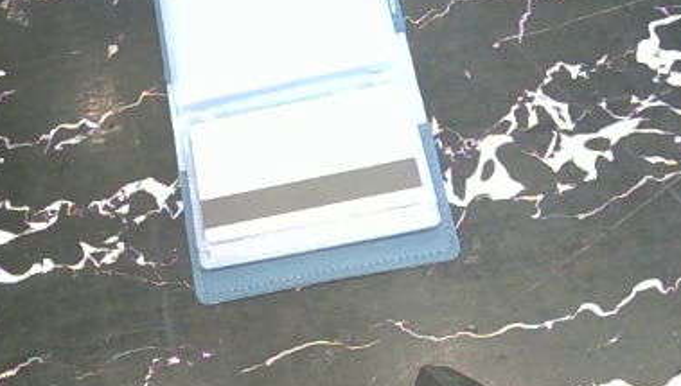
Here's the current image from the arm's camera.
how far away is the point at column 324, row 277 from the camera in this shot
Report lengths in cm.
30.5
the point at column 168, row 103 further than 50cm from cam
No
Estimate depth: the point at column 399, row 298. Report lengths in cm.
30.6
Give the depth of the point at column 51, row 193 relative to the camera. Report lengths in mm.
325
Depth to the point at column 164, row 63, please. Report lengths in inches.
13.6
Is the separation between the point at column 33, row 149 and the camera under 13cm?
No
